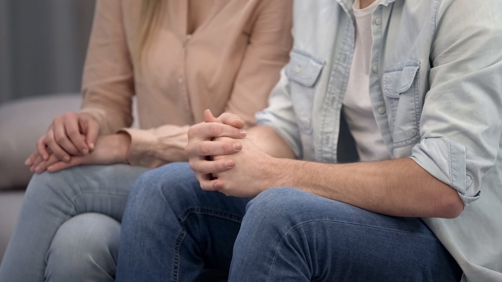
The denim shirt chest pocket at [402, 102] appears at a camera distance of 1.3 m.
From the viewpoint of this photo, the shirt cuff at [446, 165] is 1.2 m away.
Point [353, 93] and the shirt cuff at [446, 165] sit about 0.3 m from each other.
Point [93, 220] appears at a camera distance of 1.5 m.
The z-distance from the camera to point [99, 174] is 1.6 m.
Straight-line distance, point [93, 220] to the denim shirt chest pocket at [402, 102]: 0.6 m.
Seen from the camera, point [353, 93] lies at a depth of 1.5 m.
The range from the camera to point [246, 169] is 1.4 m.
